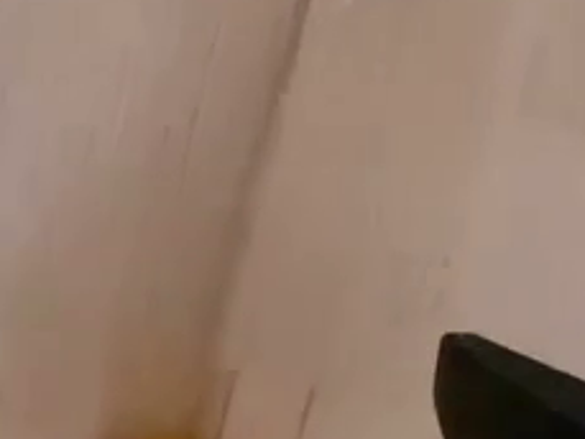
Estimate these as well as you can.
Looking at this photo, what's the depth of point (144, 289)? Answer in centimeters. 16.8 cm.
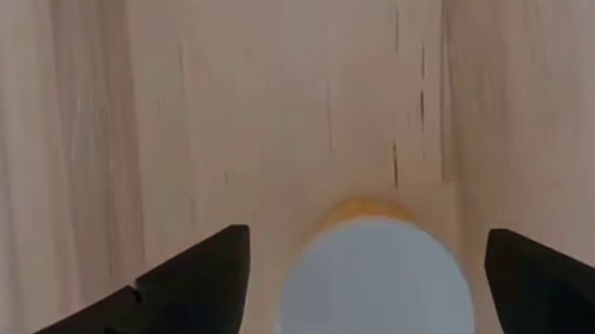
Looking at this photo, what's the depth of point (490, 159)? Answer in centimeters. 16.3 cm.
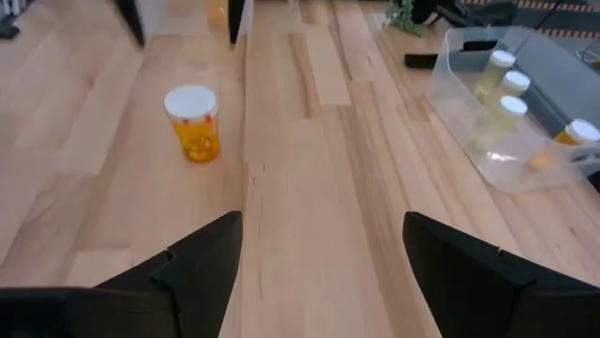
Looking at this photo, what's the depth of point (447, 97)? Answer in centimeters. 36.7 cm.
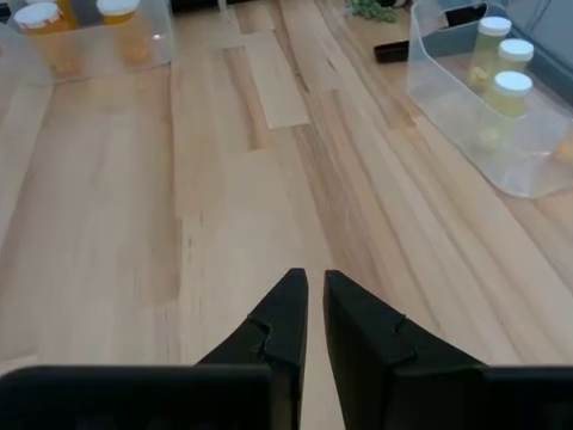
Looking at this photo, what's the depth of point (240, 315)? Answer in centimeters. 25.4 cm.
